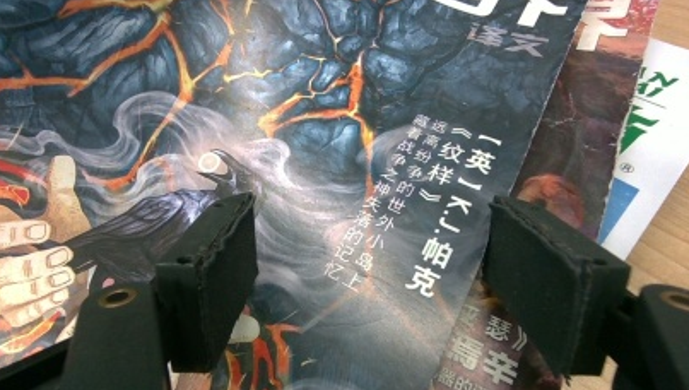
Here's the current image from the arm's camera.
Quick one: depth of the reddish magazine at (566, 134) in cm? Just the number.
12.5
In this photo, does the surface at (247, 161) lie less than 5 centimeters from the point the shot was taken from?
no
Guess how far the surface at (229, 384) is from the lens. Use cm. Just the number.
9.3
Work out how far the cover at (320, 118) is from the camera's viewpoint. Use cm. Just the number.
12.0
The surface at (144, 60) — depth in cm? Just the number.
14.3
